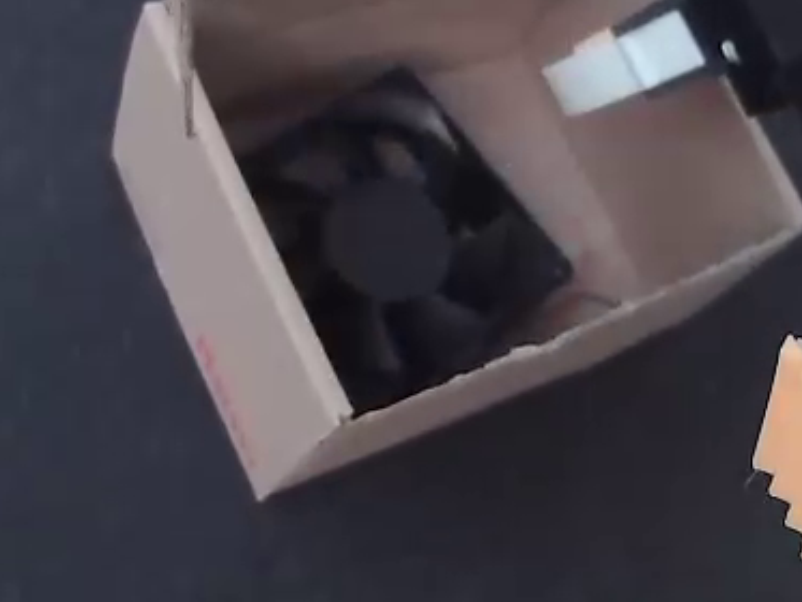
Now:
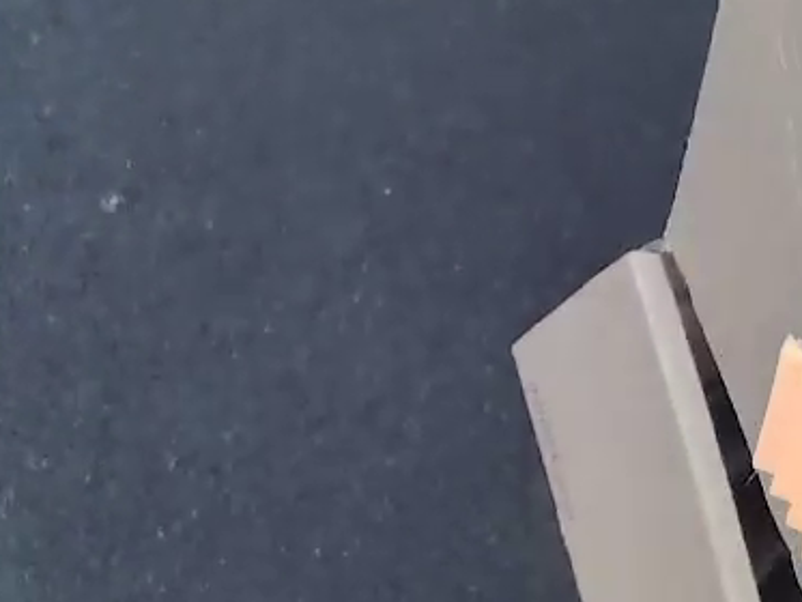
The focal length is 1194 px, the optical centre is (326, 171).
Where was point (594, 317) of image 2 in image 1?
[138, 63]
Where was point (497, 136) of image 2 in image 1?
[97, 19]
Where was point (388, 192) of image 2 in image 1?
[21, 57]
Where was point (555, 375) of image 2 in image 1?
[131, 137]
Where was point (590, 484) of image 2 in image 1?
[163, 210]
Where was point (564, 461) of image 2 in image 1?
[149, 209]
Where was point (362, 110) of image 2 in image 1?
[3, 7]
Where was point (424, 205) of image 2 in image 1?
[46, 64]
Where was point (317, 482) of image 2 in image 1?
out of view
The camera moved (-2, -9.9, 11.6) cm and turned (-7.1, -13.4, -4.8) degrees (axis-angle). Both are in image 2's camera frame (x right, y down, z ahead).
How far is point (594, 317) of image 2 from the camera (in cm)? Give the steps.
Same point in image 1: (138, 63)
Lens distortion: small
Corrected for the turn = (138, 63) rotated by (7.1, 13.4, 4.8) degrees = (434, -91)
Disparity in y = -91 − 317 = -408 px
Pixels from centre = -91 − 171 = -262 px
Depth = (focal length × move down − pixels from centre × move ahead) ÷ disparity = (1194 × (-9.9) − (-262) × 11.6) ÷ (-408) = (-11820.6 − (-3039.2)) ÷ (-408) = -8781.4 ÷ (-408) = 21.5 cm
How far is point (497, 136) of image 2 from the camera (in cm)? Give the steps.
Same point in image 1: (97, 19)
Lens distortion: small
Corrected for the turn = (97, 19) rotated by (7.1, 13.4, 4.8) degrees = (397, -139)
Disparity in y = -139 − 136 = -275 px
Pixels from centre = -139 − 171 = -310 px
Depth = (focal length × move down − pixels from centre × move ahead) ÷ disparity = (1194 × (-9.9) − (-310) × 11.6) ÷ (-275) = (-11820.6 − (-3596)) ÷ (-275) = -8224.6 ÷ (-275) = 29.9 cm
